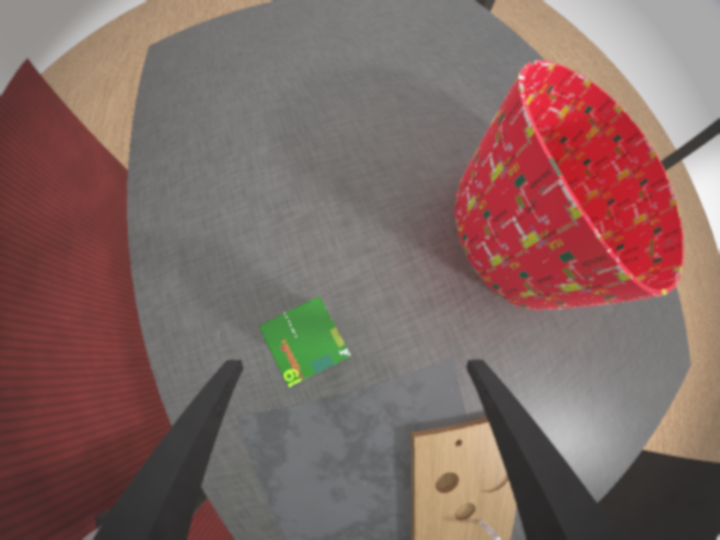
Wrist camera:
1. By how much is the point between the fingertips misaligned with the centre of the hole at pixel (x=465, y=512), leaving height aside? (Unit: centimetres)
20.9
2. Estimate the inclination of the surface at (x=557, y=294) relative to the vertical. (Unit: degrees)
4
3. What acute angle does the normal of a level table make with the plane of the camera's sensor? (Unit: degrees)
75
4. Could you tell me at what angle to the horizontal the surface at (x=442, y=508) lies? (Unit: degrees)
0
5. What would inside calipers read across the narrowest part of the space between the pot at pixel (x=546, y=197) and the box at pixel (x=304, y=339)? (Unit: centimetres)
14.1
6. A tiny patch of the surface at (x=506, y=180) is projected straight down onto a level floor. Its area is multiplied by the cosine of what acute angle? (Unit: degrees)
86
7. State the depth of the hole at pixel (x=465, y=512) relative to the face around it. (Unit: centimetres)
0.7
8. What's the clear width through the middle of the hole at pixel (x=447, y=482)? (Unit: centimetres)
2.4
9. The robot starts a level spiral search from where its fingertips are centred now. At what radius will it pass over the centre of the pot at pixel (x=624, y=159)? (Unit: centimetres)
24.9
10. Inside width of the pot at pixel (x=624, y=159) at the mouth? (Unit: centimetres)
21.1
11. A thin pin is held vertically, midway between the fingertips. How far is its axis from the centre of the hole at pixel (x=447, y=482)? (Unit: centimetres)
16.0
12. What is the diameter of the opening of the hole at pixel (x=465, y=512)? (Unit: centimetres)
2.4
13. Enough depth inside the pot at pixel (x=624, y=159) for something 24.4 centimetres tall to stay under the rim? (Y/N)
N
